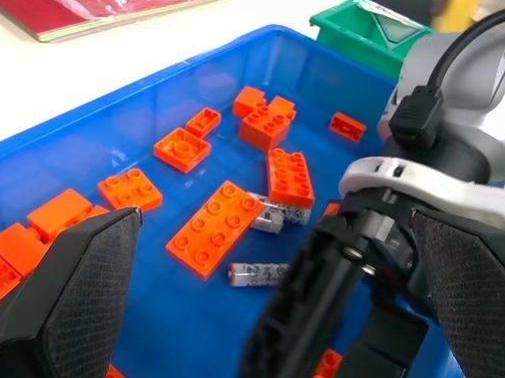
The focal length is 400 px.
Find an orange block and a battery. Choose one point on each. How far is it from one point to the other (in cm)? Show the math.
Orange block: at (231, 210), depth ≈ 24.6 cm
Battery: at (244, 273), depth ≈ 22.0 cm
Gap in the image plane ≈ 3.5 cm
Depth gap = 24.6 − 22.0 = 2.6 cm
Total distance = √(gap in the image plane² + depth gap²) = √(3.5² + 2.6²) = 4.4 cm
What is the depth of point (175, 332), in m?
0.20
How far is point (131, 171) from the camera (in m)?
0.26
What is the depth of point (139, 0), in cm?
46.1
